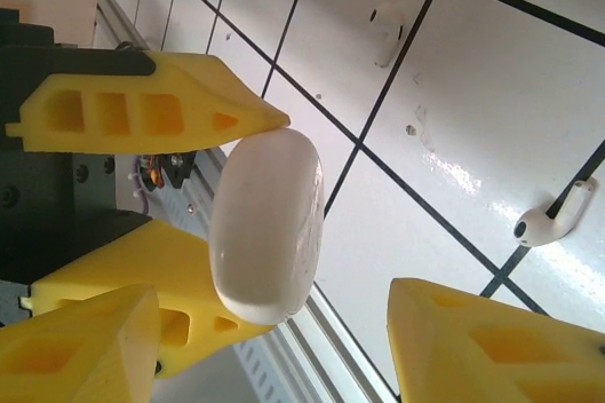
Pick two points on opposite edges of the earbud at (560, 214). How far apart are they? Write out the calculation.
Physical span ≈ 3.0 cm
Opposite edges: (517, 240), (589, 197)
Span in the image = √((589 − 517)² + (240 − 197)²) = 84 px
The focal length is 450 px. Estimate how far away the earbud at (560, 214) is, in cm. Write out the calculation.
Depth = focal length × physical span / span in the image = 450 × 3.0 / 84 = 16.1 cm
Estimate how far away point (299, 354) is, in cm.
31.1
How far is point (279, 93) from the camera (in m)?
0.32
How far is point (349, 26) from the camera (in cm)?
26.5
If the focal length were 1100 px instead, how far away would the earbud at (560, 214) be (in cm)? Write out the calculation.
Depth = focal length × physical span / span in the image = 1100 × 3.0 / 84 = 39.3 cm
